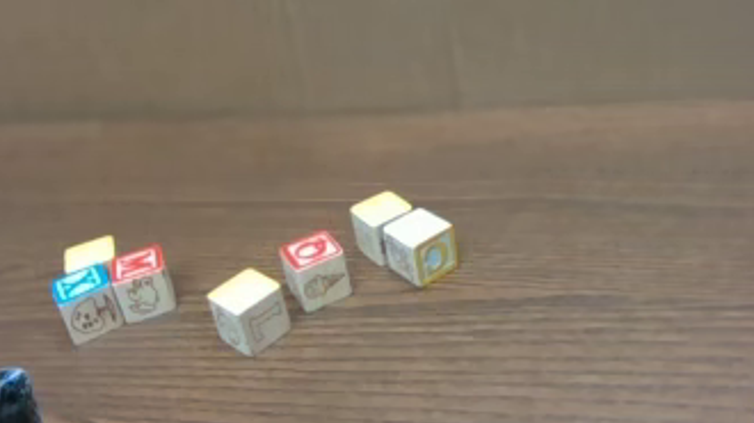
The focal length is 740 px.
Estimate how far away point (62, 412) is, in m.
0.381
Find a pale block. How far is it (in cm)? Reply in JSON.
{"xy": [250, 312], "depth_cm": 39.0}
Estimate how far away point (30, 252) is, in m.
0.541
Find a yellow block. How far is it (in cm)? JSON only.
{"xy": [87, 254], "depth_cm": 46.3}
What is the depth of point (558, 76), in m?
0.618
